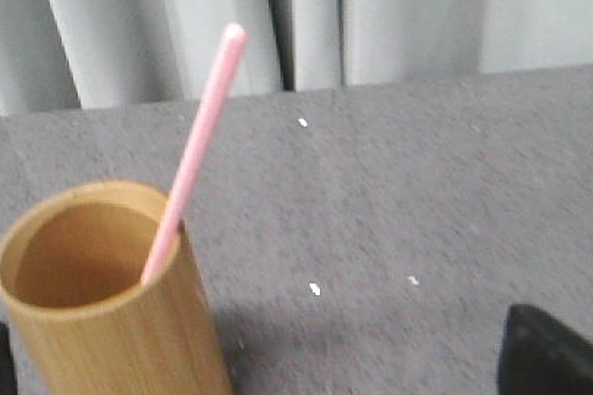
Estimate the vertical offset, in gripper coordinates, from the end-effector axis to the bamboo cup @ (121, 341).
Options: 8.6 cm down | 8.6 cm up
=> 8.6 cm down
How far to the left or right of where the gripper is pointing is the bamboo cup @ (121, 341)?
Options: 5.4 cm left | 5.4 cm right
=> 5.4 cm left
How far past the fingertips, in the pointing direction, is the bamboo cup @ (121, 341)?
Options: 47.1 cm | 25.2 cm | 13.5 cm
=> 13.5 cm
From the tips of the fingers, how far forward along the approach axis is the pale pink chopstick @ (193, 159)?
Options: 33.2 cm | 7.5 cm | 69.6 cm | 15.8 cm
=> 15.8 cm
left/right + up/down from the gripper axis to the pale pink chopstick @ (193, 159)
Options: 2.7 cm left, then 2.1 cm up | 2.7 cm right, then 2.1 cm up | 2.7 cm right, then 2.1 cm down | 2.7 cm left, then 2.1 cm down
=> 2.7 cm left, then 2.1 cm down
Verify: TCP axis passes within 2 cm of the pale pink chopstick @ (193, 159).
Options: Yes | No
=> No
